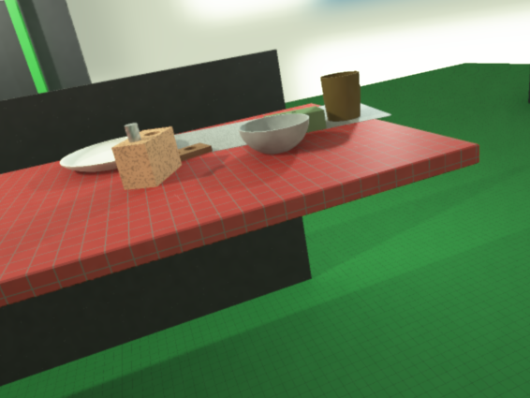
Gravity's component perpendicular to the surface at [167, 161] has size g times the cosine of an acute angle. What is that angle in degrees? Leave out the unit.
90
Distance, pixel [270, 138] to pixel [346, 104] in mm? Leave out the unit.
248
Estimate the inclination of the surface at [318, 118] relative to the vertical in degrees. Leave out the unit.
0
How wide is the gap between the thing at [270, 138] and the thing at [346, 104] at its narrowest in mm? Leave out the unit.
122
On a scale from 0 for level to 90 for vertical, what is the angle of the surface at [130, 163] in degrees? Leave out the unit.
90
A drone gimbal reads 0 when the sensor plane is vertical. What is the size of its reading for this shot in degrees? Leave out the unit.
22
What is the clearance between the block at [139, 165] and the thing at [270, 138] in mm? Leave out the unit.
112
